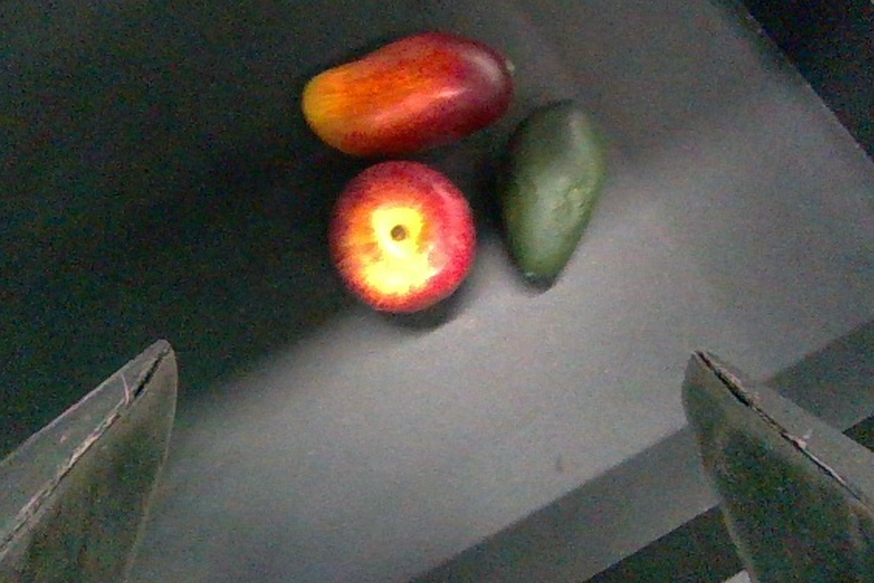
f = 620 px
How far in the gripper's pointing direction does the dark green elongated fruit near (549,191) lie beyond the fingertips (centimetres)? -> 20.8 cm
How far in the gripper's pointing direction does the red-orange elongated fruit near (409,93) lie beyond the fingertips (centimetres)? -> 24.7 cm
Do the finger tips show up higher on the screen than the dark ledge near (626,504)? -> yes
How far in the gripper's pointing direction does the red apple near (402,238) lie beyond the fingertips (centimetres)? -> 18.2 cm
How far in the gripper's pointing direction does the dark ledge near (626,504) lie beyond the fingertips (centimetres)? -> 13.2 cm
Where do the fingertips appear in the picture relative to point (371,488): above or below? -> above
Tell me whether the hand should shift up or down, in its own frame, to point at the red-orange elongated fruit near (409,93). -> down
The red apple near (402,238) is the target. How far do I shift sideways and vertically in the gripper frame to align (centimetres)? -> 0.3 cm right; 8.3 cm down
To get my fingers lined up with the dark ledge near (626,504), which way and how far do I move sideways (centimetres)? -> 12.2 cm right
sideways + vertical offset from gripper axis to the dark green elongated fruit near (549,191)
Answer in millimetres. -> 79 mm right; 71 mm down
